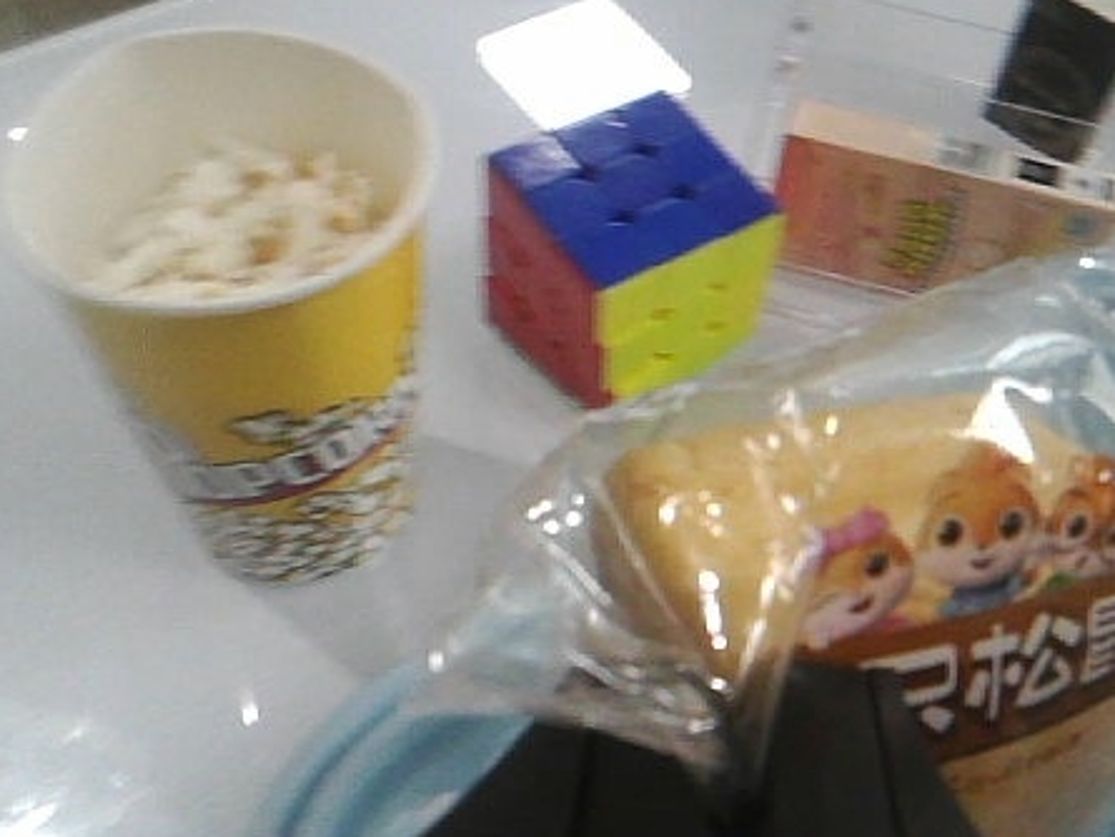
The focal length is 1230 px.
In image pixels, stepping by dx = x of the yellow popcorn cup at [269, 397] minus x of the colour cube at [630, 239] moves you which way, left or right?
left
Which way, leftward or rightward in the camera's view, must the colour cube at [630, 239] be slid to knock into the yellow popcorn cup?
leftward
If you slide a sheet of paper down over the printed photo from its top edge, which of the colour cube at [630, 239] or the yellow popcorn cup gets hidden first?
the colour cube
